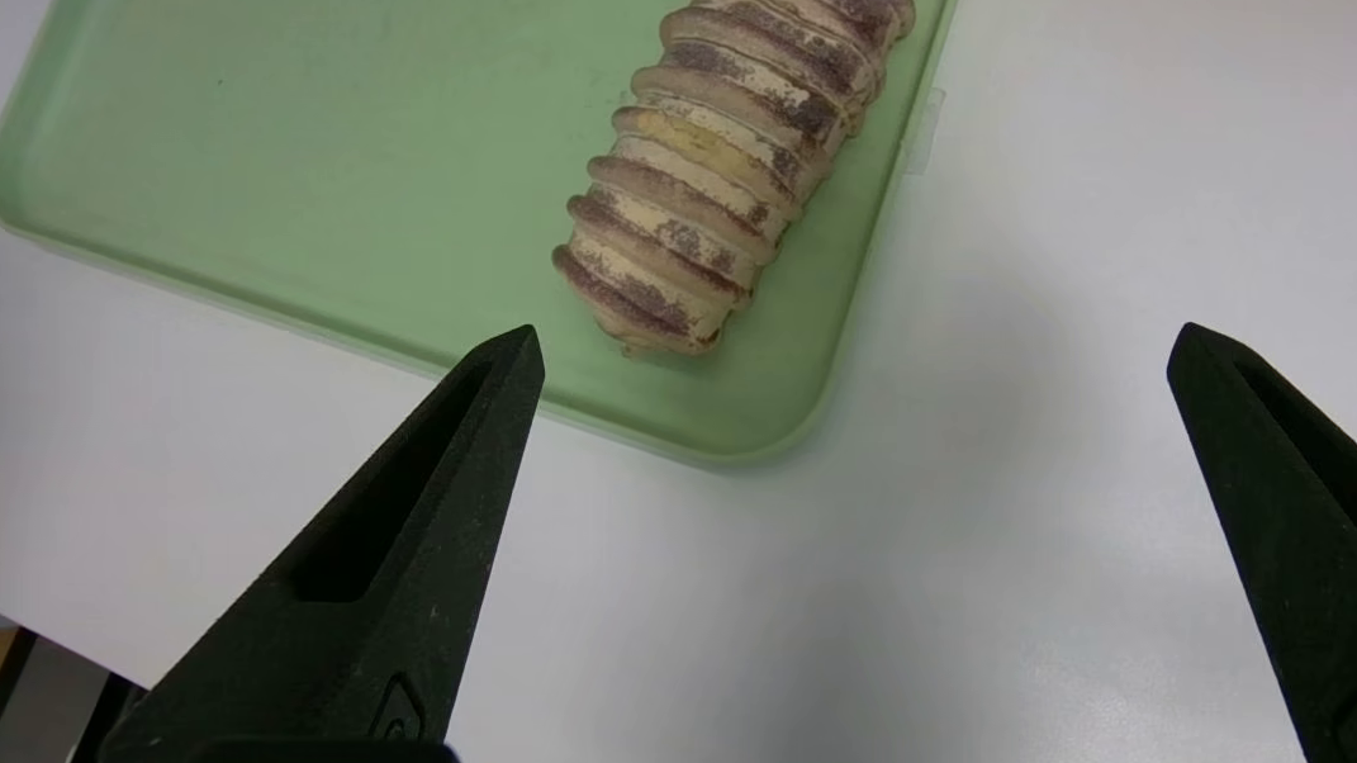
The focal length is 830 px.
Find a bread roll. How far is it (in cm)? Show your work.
Position in the image: (738, 142)
Opposite edges: (642, 67), (824, 179)
Size in pixels = sqrt((824 - 642)^2 + (179 - 67)^2) = 214 px
Actual size ≈ 6.4 cm
Distance from the camera = focal length * actual size / size in pixels = 830 * 6.4 / 214 = 24.8 cm
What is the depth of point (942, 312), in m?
0.26
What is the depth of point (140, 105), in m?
0.35
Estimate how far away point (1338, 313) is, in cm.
23.4
